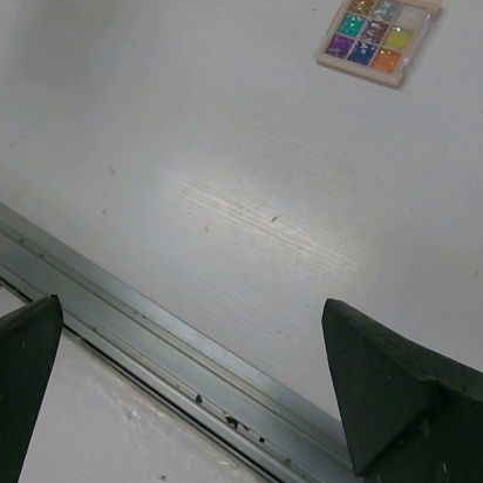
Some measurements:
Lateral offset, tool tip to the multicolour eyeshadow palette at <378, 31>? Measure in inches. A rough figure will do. Close to 5 inches right.
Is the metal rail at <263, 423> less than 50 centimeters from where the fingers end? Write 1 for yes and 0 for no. 1
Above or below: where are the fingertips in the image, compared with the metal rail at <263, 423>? In the image, the fingertips are above the metal rail at <263, 423>.
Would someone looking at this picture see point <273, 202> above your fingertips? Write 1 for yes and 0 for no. 1.
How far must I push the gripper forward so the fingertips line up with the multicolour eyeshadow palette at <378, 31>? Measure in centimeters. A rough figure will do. Something like 28 centimeters.
